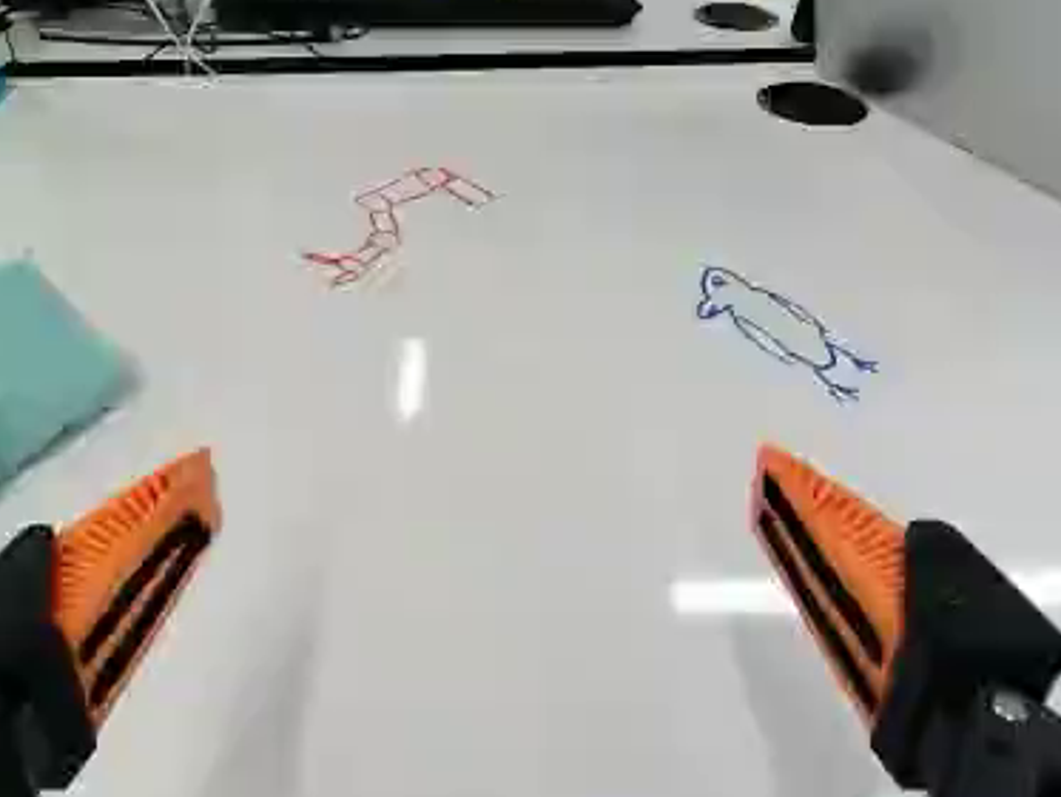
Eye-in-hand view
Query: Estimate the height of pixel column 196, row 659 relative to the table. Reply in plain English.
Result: Relative to the table, the height of pixel column 196, row 659 is 0.0 cm.
